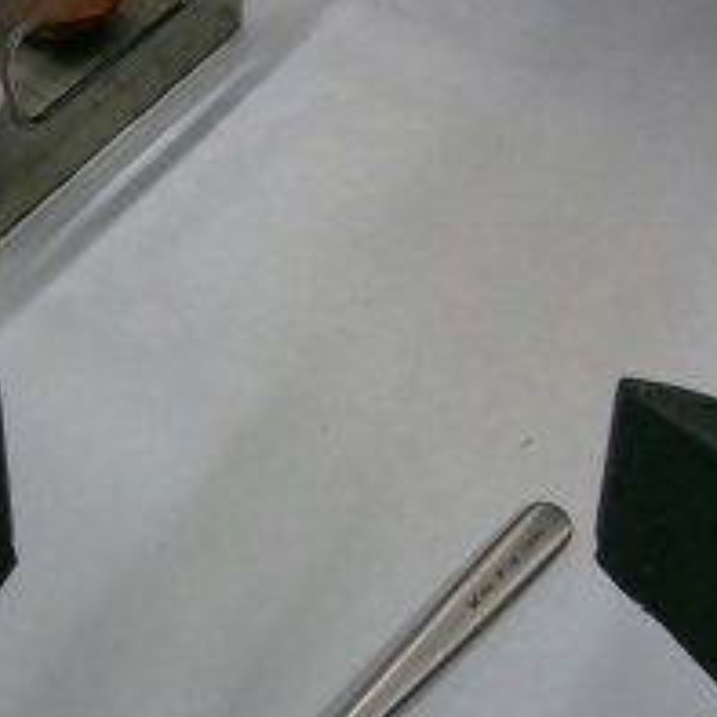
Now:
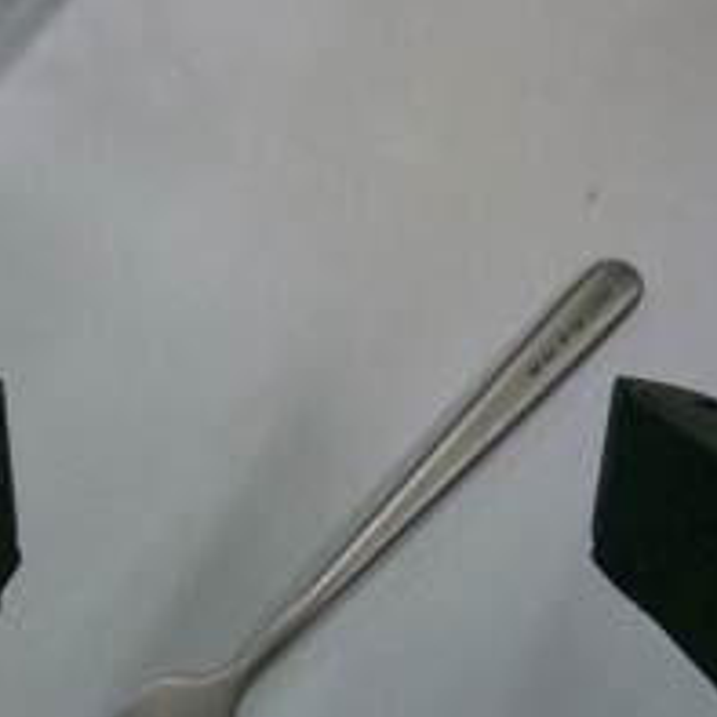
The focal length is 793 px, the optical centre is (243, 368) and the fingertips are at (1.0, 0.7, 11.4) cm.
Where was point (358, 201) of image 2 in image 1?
[320, 438]
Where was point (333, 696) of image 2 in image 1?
out of view
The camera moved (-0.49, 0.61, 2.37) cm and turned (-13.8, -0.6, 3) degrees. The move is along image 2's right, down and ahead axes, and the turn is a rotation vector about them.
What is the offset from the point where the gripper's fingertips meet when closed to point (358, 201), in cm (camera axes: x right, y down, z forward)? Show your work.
In image 1: (320, 438)
Lens distortion: small
Without the rotation = (320, 438) rotated by (13.8, 0.6, -3) degrees = (328, 242)
Disparity in y = 242 - 201 = 41 px
Pixels from centre = 242 - 368 = -126 px
Depth = (focal length × move down - pixels from centre × move ahead) / disparity = (793 × 0.61 - (-126) × 2.37) / 41 = (483.73 - (-298.62)) / 41 = 782.35 / 41 = 19.1 cm
Right of the camera = (x - centre x) × depth / focal length = (358 - 243) × 19.1 / 793 = 2.8 cm
Down from the camera = (y - centre y) × depth / focal length = (201 - 368) × 19.1 / 793 = -4.0 cm
Offset = (right, down, depth) - fingertips = (2.8, -4.0, 19.1) - (1.0, 0.7, 11.4) = (1.8, -4.7, 7.7) cm
Would the fingertips close on that exact spot? no
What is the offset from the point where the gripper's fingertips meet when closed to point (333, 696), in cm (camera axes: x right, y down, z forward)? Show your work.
In image 1: out of view, so can't triangulate
Estimated depth ≈ 16.0 cm
Right of the camera = (x - centre x) × depth / focal length = (333 - 243) × 16.0 / 793 = 1.8 cm
Down from the camera = (y - centre y) × depth / focal length = (696 - 368) × 16.0 / 793 = 6.6 cm
Offset = (right, down, depth) - fingertips = (1.8, 6.6, 16.0) - (1.0, 0.7, 11.4) = (0.8, 5.9, 4.6) cm
Would the fingertips close on that exact spot? no
